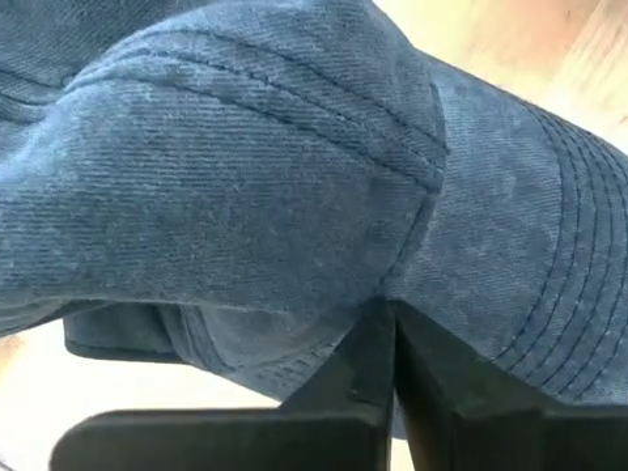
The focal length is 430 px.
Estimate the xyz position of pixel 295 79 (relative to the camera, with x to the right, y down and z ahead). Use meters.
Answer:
(-0.003, -0.029, 0.079)

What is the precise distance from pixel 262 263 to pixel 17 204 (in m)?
0.04

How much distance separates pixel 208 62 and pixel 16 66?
0.05 m

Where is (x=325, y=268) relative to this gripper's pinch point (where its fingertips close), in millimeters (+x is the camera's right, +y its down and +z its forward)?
(-16, -13, -15)

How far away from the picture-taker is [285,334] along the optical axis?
103 mm

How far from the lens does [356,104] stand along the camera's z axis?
0.08 meters

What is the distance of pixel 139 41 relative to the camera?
0.260ft

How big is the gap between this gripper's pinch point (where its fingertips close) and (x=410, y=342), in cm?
2.9

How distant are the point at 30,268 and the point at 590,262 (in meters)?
0.12

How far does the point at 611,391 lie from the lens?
0.11m

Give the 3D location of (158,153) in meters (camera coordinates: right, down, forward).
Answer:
(-0.027, -0.014, 0.075)

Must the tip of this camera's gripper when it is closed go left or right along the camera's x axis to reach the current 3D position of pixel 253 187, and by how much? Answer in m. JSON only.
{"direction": "left", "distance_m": 0.030}

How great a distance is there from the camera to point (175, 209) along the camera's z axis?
0.255 ft

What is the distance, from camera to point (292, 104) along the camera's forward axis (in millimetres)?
78

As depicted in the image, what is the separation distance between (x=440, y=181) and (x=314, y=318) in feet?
0.14

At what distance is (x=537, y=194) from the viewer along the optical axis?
0.10 metres

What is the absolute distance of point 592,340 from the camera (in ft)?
0.35

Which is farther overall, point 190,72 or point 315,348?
point 315,348

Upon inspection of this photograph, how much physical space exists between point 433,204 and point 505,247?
0.02m

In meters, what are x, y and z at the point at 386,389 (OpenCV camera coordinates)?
(0.011, 0.023, 0.062)

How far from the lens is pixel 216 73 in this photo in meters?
0.08

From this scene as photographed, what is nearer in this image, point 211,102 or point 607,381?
point 211,102

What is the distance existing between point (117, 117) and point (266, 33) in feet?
0.10
